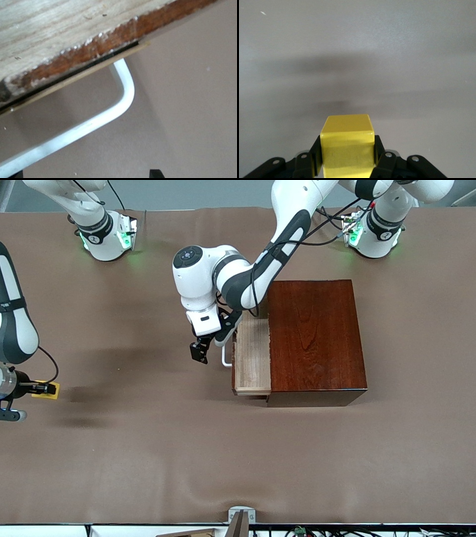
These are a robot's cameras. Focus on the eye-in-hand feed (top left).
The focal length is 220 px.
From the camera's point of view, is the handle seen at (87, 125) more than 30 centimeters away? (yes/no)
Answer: No.
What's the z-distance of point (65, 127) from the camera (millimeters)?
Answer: It's roughly 265 millimeters from the lens.
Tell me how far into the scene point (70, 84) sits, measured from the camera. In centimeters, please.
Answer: 27.2 centimeters from the camera.
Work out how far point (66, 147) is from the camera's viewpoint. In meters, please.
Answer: It's 0.263 meters away.
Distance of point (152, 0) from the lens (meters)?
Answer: Close to 0.182 meters.
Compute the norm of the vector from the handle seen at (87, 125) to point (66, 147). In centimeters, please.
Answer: Just about 13.7 centimeters.
